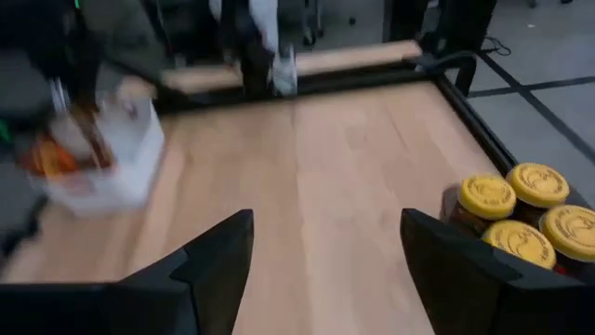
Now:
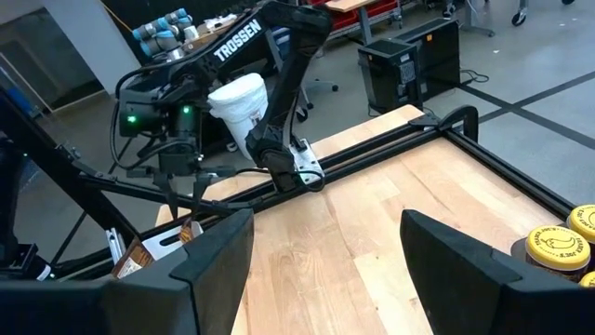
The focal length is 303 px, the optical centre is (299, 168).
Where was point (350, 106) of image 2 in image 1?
[360, 42]
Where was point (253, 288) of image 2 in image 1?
[192, 177]
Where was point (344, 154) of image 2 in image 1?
[326, 74]
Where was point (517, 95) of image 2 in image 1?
[531, 77]
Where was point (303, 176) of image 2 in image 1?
[276, 83]
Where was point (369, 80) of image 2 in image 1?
[389, 20]
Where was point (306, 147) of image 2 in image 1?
[289, 55]
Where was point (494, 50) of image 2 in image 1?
[529, 24]
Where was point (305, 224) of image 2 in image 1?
[263, 131]
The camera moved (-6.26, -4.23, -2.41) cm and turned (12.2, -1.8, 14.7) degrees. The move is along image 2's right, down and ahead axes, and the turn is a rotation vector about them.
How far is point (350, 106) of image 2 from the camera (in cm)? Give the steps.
In image 1: (360, 42)
Lens distortion: small
Without the rotation = (360, 42) rotated by (-12.2, 1.8, -14.7) degrees = (341, 100)
Parallax in x = 341 - 350 = -9 px, too small to triangulate
Estimated depth ≈ 261.3 cm
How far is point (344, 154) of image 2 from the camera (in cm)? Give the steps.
In image 1: (326, 74)
Lens distortion: small
Without the rotation = (326, 74) rotated by (-12.2, 1.8, -14.7) degrees = (318, 136)
Parallax in x = 318 - 344 = -26 px
Pixels from centre = 318 - 299 = 19 px
Depth = (focal length × move right - pixels from centre × move ahead) / parallax = (303 × (-6.26) - 19 × (-2.41)) / (-26) = (-1896.78 - (-45.79)) / (-26) = -1850.99 / (-26) = 71.2 cm
